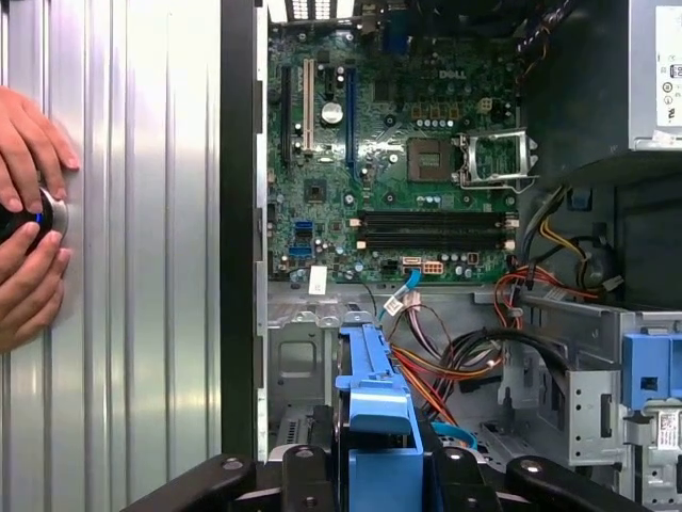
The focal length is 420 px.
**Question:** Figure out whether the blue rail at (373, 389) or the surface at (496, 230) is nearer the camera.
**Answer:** blue rail at (373, 389)

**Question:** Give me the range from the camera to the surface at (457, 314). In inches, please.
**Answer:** 16.6

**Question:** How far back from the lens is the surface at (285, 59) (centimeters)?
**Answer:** 39.9

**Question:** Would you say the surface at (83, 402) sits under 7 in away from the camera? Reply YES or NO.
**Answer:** NO

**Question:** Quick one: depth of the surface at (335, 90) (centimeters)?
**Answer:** 40.2

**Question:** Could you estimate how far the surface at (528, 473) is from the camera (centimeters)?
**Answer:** 10.3

